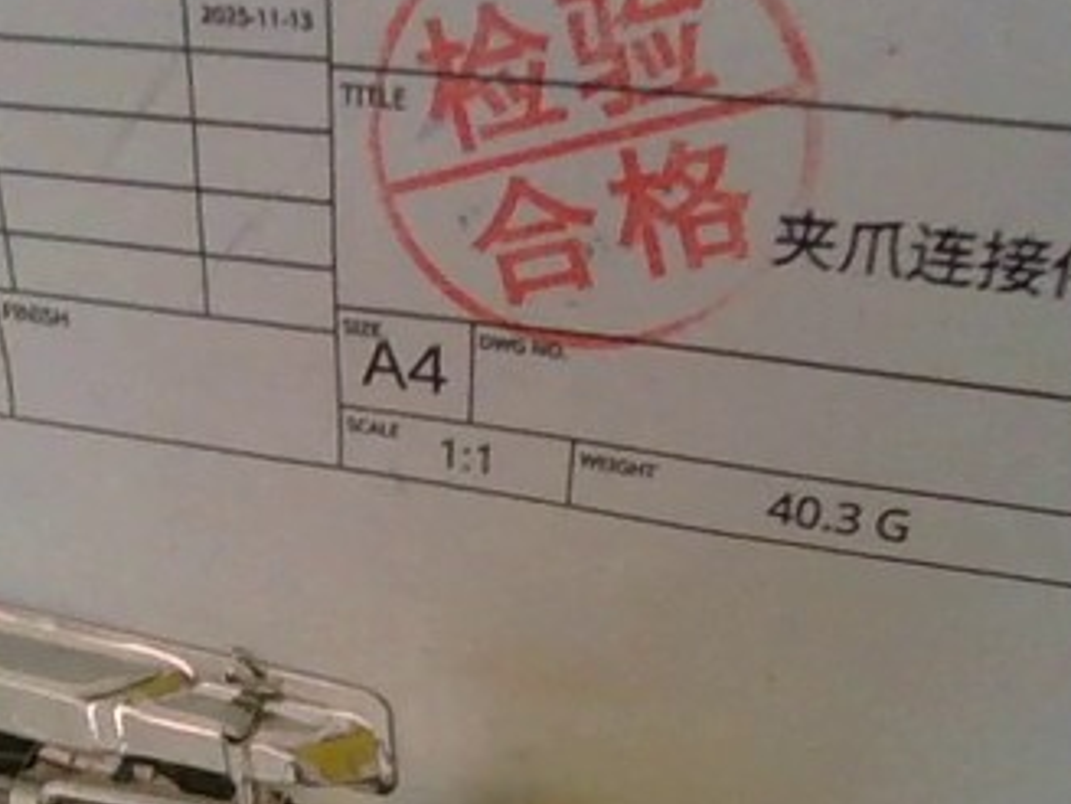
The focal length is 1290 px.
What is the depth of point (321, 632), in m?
0.095
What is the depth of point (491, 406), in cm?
8.3
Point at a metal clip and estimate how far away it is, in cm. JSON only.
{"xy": [47, 776], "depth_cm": 10.7}
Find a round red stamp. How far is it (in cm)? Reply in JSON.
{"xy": [599, 145], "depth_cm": 7.4}
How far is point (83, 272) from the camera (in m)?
0.088
